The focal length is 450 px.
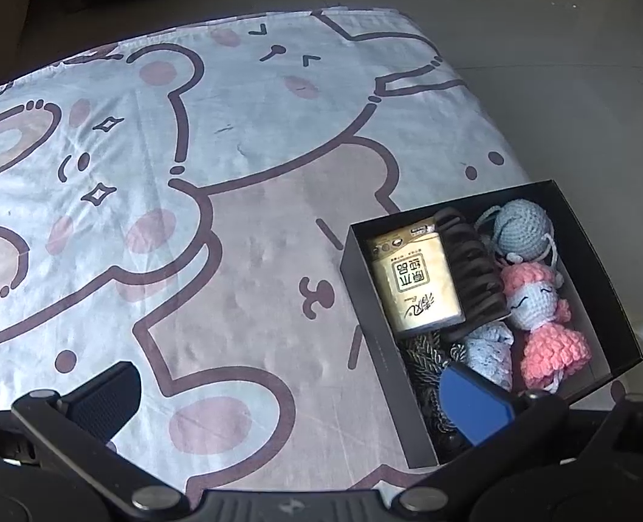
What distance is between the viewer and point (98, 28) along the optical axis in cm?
81.9

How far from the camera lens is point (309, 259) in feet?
1.268

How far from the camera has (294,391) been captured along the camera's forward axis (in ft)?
1.098

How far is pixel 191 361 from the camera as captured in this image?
33.8cm

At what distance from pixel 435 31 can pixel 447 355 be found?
0.799 meters

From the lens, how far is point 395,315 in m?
0.306

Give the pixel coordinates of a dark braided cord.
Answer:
(425, 352)

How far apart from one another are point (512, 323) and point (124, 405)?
31.2cm

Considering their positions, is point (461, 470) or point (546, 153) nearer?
point (461, 470)

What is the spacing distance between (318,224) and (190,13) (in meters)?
0.732

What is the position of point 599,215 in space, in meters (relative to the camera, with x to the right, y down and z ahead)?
(0.473, -0.076, 0.662)

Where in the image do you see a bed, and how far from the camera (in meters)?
(231,158), 0.433 meters

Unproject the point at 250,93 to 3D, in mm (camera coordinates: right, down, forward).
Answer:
(-79, -190, 484)

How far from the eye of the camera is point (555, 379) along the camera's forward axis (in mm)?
315

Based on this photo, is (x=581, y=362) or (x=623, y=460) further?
(x=581, y=362)

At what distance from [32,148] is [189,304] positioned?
0.955 ft

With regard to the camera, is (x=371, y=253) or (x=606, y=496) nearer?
(x=606, y=496)

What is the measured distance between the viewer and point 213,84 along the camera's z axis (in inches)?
19.28

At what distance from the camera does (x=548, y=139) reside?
73.3 cm
